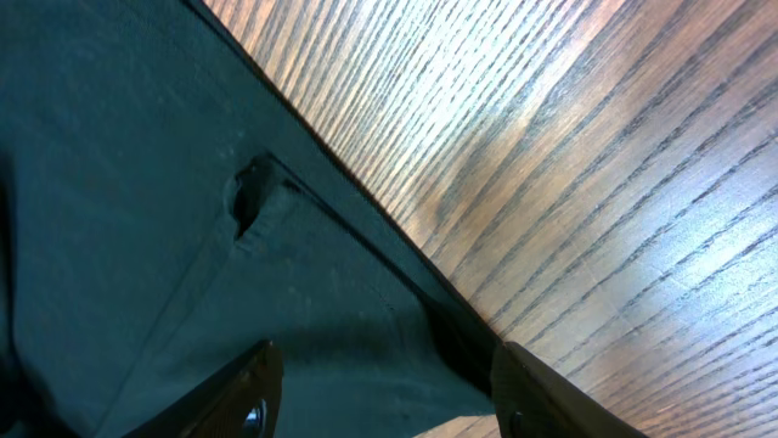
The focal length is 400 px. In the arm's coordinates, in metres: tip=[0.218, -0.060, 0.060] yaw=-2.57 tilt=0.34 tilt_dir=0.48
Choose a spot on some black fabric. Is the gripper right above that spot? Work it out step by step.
Black fabric: pixel (163, 275)
Going straight down, the gripper lands at: (446, 241)
Offset right in the image ≈ -0.165 m
Offset up in the image ≈ -0.052 m
Image right, in the arm's axes = (cos(yaw), sin(yaw)) = (cos(-2.57), sin(-2.57)) = (-0.841, -0.541)
Image up, in the arm's axes = (-sin(yaw), cos(yaw)) = (0.541, -0.841)
Move = offset right × image right + offset up × image up = -0.165 × (-0.841, -0.541) + (-0.052) × (0.541, -0.841) = (0.111, 0.133) m
Goal = tip + move = (0.218, -0.060) + (0.111, 0.133) = (0.329, 0.073) m
Length of the move = √(0.111² + 0.133²) = 0.173 m
Lined up (within 0.02 m)? 0.173 ≥ 0.02, so no
